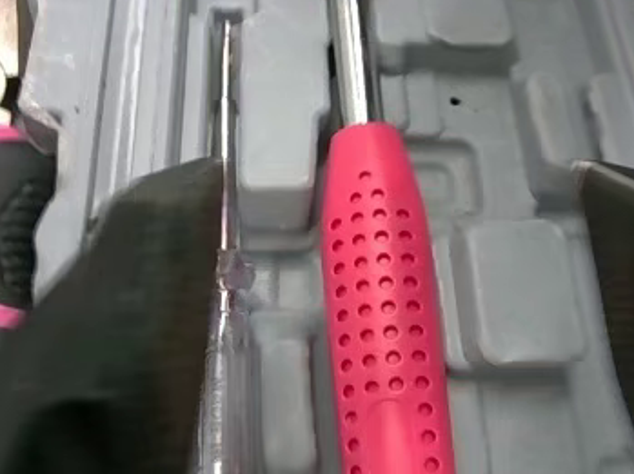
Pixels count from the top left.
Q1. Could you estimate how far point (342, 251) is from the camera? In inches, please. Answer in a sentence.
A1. Looking through the camera, point (342, 251) is about 5.3 in away.

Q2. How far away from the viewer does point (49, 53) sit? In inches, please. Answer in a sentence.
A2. The depth of point (49, 53) is 6.2 in.

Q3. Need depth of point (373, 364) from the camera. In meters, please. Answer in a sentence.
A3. The depth of point (373, 364) is 0.127 m.

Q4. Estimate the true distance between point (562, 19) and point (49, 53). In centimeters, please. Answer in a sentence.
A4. The distance from point (562, 19) to point (49, 53) is 12.7 cm.

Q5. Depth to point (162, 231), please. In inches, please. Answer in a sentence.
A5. The depth of point (162, 231) is 3.1 in.

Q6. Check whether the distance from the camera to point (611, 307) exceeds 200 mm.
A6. No.

